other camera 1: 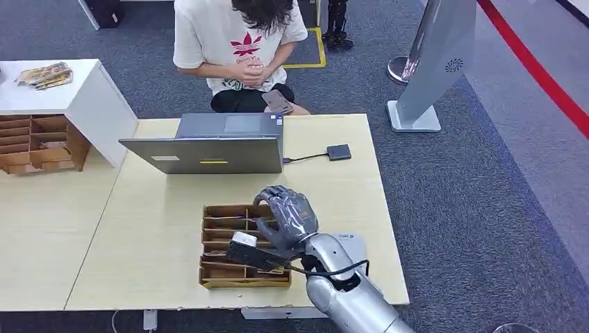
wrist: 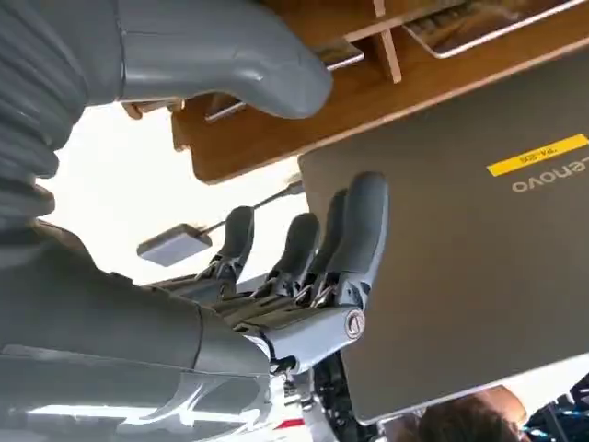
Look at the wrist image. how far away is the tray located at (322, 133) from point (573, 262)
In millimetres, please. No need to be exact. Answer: About 173 mm.
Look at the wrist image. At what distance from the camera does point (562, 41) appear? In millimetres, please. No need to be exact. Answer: About 153 mm.
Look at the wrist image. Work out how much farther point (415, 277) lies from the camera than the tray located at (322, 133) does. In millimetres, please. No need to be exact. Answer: About 82 mm.
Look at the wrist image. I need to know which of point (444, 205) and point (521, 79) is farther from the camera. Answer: Point (521, 79).
